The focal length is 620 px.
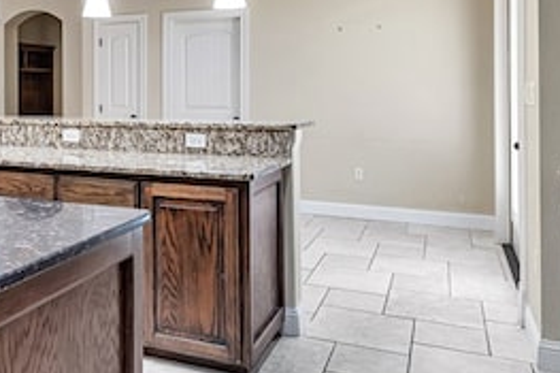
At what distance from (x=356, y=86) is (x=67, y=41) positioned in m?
3.44

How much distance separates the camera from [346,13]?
595 centimetres

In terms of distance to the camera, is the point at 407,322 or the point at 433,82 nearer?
the point at 407,322

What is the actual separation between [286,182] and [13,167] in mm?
1417

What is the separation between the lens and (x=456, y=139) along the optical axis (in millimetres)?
5904

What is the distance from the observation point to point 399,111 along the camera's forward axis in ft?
19.7

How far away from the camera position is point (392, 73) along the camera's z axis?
594 cm

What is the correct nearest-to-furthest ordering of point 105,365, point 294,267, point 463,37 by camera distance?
point 105,365 → point 294,267 → point 463,37

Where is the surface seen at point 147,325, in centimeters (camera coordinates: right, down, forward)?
(-64, 64, 302)

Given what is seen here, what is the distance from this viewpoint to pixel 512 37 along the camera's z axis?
5113 mm

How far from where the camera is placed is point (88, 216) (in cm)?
167

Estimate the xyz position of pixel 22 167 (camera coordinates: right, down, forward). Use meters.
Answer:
(-1.32, -0.08, 3.06)

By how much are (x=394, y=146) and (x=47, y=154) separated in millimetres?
3516

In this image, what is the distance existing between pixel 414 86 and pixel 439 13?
672 mm

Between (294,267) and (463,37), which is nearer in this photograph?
(294,267)

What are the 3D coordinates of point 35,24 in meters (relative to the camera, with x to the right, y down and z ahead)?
(-3.49, -2.29, 8.24)

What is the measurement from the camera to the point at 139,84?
21.9 feet

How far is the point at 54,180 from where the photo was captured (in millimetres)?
3013

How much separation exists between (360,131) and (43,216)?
4.69m

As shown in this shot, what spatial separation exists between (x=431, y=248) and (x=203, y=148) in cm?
247

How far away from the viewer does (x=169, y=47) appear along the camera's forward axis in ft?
21.4

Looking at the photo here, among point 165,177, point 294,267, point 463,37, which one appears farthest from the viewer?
point 463,37

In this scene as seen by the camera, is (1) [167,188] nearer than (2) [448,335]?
Yes
